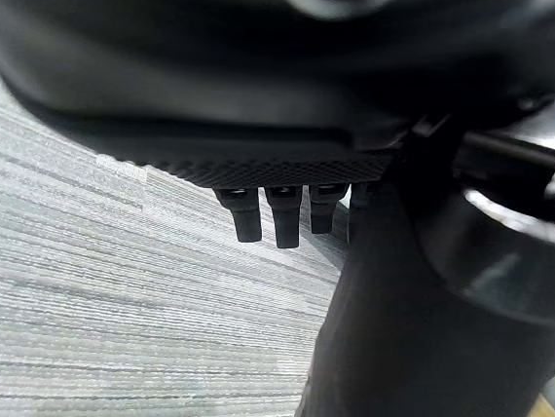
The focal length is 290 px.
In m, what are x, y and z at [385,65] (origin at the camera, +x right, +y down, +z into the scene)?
(0.017, -0.022, 0.045)

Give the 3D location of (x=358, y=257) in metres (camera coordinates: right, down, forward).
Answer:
(0.022, 0.013, 0.078)

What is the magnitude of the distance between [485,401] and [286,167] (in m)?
0.068

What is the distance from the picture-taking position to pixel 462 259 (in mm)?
53

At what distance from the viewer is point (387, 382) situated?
0.065 metres

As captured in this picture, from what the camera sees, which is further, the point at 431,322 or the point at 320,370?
the point at 320,370

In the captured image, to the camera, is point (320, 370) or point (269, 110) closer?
point (269, 110)

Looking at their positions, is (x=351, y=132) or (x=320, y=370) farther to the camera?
(x=320, y=370)

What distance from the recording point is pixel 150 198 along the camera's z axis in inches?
23.24

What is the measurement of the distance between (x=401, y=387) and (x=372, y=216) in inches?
1.55

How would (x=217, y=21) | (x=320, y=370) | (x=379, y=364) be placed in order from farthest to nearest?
(x=320, y=370), (x=379, y=364), (x=217, y=21)

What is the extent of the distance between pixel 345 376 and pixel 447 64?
0.073 metres

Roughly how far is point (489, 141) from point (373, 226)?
3.1 cm

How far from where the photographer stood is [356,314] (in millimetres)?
67

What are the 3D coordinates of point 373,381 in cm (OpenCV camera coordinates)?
(2.3, 4.1, 6.8)

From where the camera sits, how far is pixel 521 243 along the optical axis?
4.7 cm

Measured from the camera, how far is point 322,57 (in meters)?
0.045

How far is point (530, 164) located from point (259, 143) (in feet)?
0.168

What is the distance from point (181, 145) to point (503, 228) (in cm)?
6.5

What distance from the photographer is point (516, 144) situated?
50 millimetres

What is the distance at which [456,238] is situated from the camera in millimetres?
54

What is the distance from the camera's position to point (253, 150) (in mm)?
68

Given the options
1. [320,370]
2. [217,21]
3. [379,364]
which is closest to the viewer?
[217,21]
